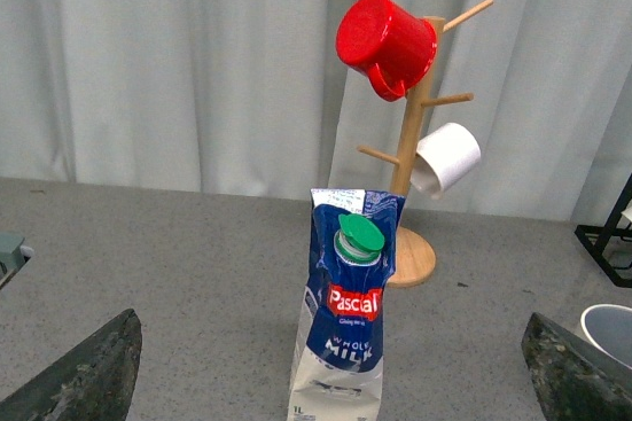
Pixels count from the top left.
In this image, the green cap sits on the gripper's right.
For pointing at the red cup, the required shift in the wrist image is up.
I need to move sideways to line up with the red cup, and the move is 8 centimeters right.
